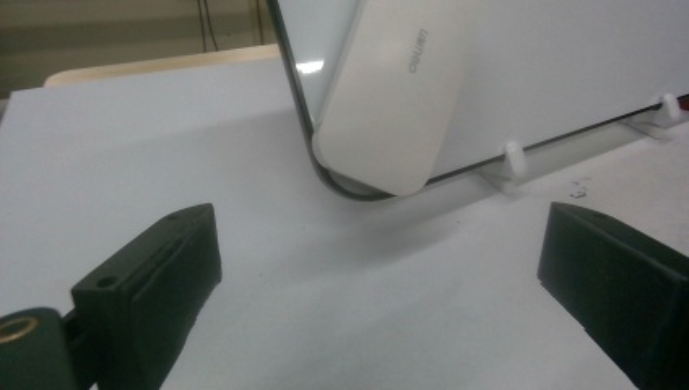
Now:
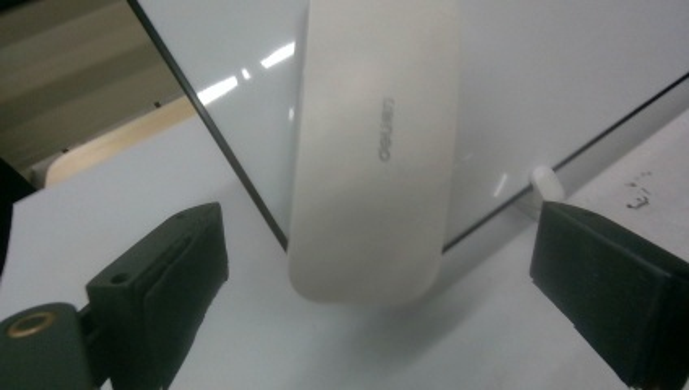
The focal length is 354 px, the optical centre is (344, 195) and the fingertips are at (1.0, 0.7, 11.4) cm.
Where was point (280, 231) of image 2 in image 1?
[310, 124]
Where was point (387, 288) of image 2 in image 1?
[387, 177]
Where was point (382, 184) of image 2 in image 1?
[402, 93]
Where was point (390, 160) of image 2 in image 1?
[416, 72]
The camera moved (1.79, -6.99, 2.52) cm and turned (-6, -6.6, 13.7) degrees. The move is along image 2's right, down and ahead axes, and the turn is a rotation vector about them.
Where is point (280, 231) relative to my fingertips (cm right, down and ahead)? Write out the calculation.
Same point in image 1: (310, 124)
Lens distortion: small
Corrected for the turn = (310, 124) rotated by (6, 6.6, -13.7) degrees = (330, 91)
Disparity in y = 91 − 231 = -140 px
Pixels from centre = 91 − 195 = -104 px
Depth = (focal length × move down − pixels from centre × move ahead) / disparity = (354 × (-6.99) − (-104) × 2.52) / (-140) = (-2474.46 − (-262.08)) / (-140) = -2212.38 / (-140) = 15.8 cm
Right of the camera = (x − centre x) × depth / focal length = (280 − 344) × 15.8 / 354 = -2.9 cm
Down from the camera = (y − centre y) × depth / focal length = (231 − 195) × 15.8 / 354 = 1.6 cm
Offset = (right, down, depth) − fingertips = (-2.9, 1.6, 15.8) − (1.0, 0.7, 11.4) = (-3.9, 0.9, 4.4) cm
Between the fingers? no
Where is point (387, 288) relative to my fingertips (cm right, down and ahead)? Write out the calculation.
Same point in image 1: (387, 177)
Lens distortion: small
Corrected for the turn = (387, 177) rotated by (6, 6.6, -13.7) degrees = (419, 124)
Disparity in y = 124 − 288 = -164 px
Pixels from centre = 124 − 195 = -71 px
Depth = (focal length × move down − pixels from centre × move ahead) / disparity = (354 × (-6.99) − (-71) × 2.52) / (-164) = (-2474.46 − (-178.92)) / (-164) = -2295.54 / (-164) = 14.0 cm
Right of the camera = (x − centre x) × depth / focal length = (387 − 344) × 14.0 / 354 = 1.7 cm
Down from the camera = (y − centre y) × depth / focal length = (288 − 195) × 14.0 / 354 = 3.7 cm
Offset = (right, down, depth) − fingertips = (1.7, 3.7, 14.0) − (1.0, 0.7, 11.4) = (0.7, 3.0, 2.6) cm
Between the fingers? no
